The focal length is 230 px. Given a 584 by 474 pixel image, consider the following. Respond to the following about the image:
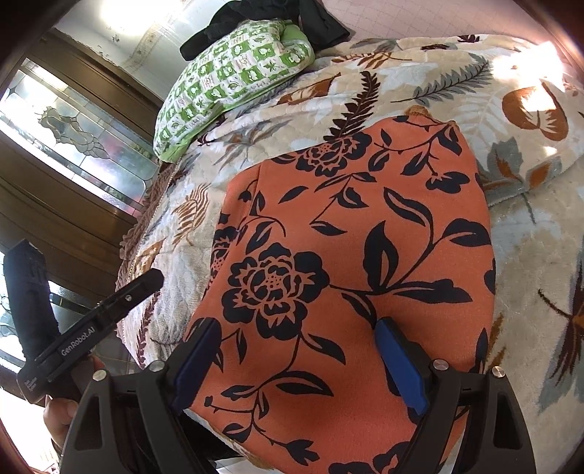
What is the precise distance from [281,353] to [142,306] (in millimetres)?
367

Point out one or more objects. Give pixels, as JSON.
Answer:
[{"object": "glass-panelled wooden door", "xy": [66, 145]}]

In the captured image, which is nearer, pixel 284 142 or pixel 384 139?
pixel 384 139

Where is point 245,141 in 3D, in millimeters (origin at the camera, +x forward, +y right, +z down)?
(384, -97, -224)

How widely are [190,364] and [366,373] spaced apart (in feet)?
0.278

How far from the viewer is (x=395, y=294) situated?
110 millimetres

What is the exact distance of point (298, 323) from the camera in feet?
0.443

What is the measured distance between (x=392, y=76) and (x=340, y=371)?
401mm

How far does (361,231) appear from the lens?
132mm

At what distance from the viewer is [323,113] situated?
0.295 meters

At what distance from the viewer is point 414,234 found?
11.3 cm

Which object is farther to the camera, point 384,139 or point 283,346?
point 384,139

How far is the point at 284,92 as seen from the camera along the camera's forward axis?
1.292 feet

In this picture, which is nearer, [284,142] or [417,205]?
[417,205]

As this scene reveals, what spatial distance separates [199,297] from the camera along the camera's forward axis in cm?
26.3

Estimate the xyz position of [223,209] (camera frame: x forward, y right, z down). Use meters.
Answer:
(0.217, -0.074, -0.049)

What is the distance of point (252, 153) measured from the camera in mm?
341

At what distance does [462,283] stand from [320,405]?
3.91 inches
